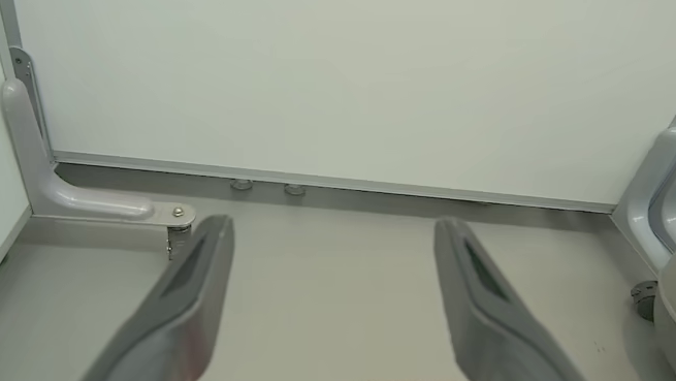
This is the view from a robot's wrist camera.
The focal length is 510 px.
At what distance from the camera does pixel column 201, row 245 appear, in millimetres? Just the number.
94
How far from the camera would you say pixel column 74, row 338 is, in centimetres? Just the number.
59.5
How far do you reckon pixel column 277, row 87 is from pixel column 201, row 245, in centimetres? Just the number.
64.4
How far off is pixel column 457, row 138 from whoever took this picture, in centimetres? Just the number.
78.9
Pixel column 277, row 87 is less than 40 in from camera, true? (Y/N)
Y
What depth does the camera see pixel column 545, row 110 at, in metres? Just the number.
0.773
